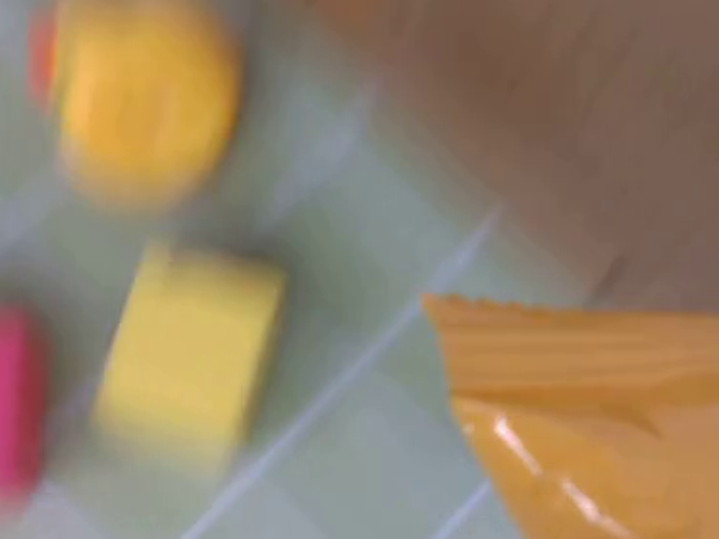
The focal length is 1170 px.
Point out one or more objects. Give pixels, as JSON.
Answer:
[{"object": "orange snack bag", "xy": [712, 514]}]

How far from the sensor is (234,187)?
0.344m

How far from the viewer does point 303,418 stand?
33.0 cm

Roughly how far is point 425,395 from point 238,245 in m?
0.069

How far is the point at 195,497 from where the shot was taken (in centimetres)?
31.8

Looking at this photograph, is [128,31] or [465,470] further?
[465,470]

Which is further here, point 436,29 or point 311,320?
point 311,320

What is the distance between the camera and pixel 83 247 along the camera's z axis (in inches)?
12.43

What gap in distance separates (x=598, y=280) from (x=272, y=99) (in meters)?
0.107

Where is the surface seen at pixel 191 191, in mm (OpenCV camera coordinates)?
(-48, -23, 337)

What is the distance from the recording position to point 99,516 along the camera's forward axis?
1.027ft

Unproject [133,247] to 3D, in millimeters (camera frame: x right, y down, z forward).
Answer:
(-63, -6, 326)

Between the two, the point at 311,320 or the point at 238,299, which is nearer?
the point at 238,299

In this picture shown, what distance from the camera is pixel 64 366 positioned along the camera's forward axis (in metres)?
0.317

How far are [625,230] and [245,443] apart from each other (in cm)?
11.8

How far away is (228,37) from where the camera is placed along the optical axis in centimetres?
34.7

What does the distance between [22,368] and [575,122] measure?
0.145 meters

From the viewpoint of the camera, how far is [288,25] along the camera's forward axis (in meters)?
0.351
